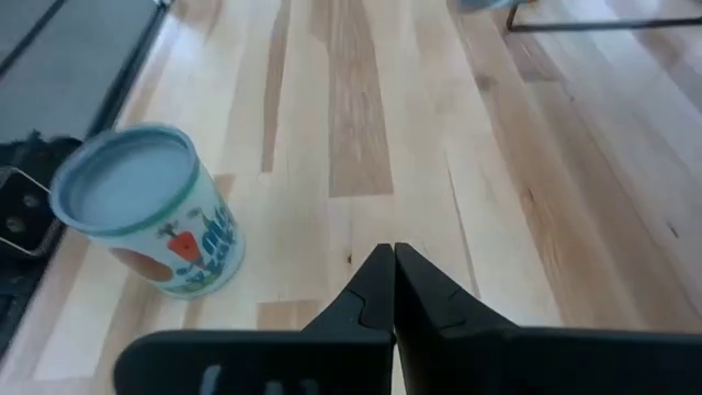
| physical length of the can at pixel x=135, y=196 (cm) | 10 |
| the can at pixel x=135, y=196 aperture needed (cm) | 6 |
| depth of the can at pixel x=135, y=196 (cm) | 17 |
